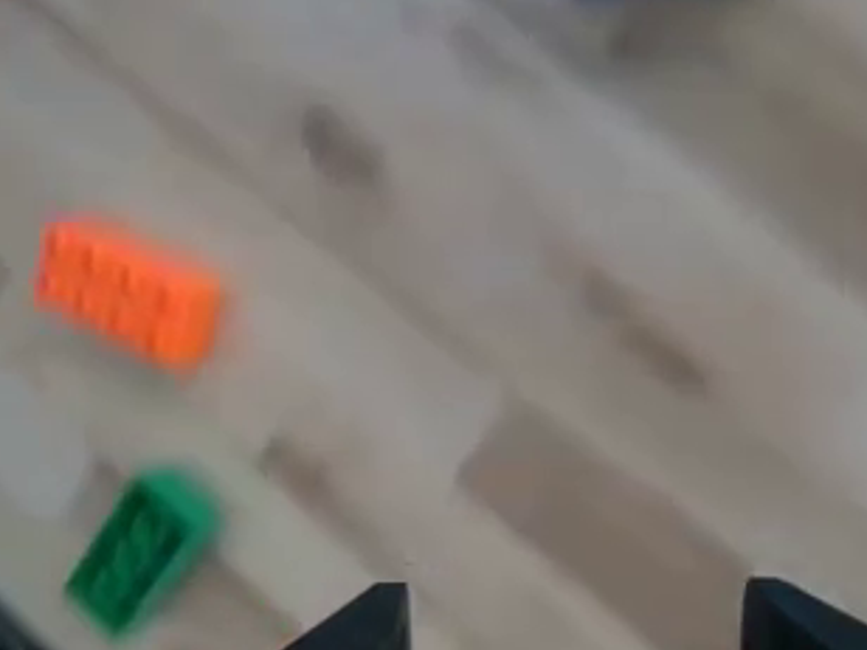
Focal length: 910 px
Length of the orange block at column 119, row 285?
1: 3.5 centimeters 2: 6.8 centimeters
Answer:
2
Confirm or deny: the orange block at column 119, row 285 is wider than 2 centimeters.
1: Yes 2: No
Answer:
1
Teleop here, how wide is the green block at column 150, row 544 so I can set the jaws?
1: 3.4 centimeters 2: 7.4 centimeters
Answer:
1
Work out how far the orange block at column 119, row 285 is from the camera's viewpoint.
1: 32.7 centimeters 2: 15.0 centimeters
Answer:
1
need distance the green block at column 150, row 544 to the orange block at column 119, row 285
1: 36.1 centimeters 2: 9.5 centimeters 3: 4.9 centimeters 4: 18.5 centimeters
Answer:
2
